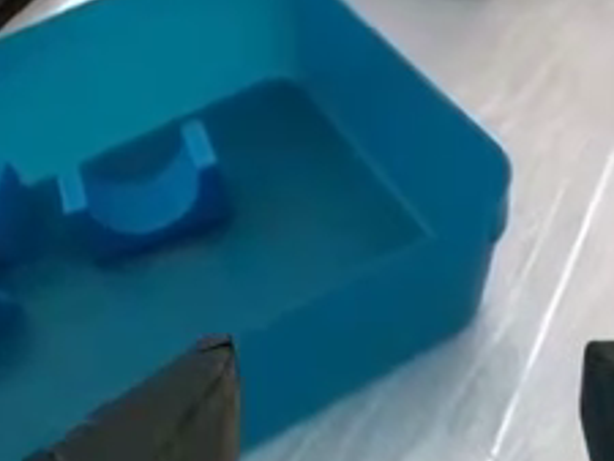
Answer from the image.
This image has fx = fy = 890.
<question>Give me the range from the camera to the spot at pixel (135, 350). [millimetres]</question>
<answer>approx. 329 mm</answer>
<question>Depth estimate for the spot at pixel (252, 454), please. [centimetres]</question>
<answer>approx. 29.5 cm</answer>
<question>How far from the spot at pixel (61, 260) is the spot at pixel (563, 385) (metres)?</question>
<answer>approx. 0.203 m</answer>
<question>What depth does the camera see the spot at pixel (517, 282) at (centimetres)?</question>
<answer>approx. 32.1 cm</answer>
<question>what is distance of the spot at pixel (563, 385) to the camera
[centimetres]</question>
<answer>approx. 29.2 cm</answer>
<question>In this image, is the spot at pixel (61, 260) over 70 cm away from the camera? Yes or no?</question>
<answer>no</answer>
